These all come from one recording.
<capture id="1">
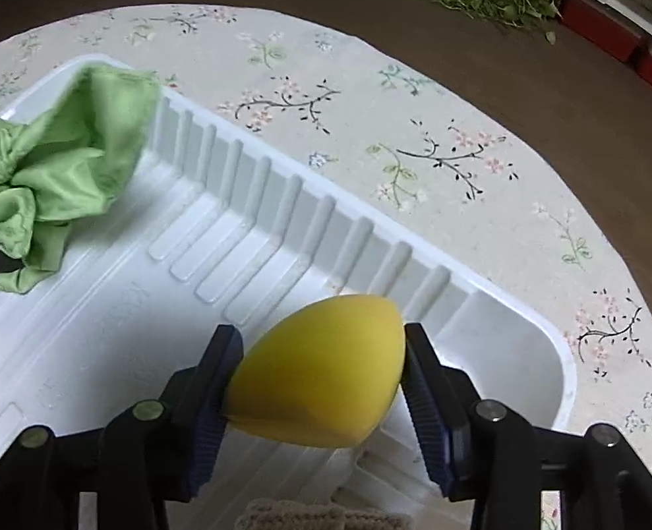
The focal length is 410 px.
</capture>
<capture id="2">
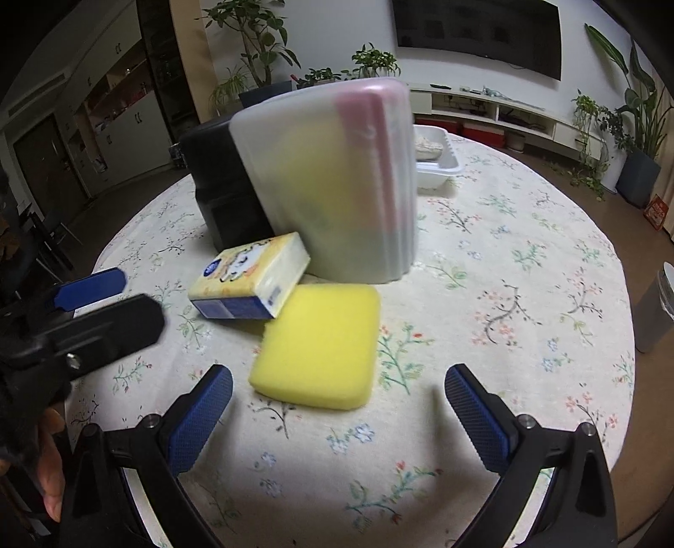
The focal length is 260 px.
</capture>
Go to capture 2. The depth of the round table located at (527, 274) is 0.161 metres.
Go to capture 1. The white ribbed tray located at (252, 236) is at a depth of 0.160 metres.
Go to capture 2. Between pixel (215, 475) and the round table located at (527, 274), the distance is 0.247 metres.
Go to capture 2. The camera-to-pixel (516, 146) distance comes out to 1.375 metres.
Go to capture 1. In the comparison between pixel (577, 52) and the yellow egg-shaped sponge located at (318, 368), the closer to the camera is the yellow egg-shaped sponge located at (318, 368).
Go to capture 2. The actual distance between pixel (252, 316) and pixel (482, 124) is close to 2.078 metres.
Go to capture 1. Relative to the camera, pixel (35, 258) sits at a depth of 0.126 metres.
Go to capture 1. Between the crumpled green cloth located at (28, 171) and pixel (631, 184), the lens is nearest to the crumpled green cloth located at (28, 171).
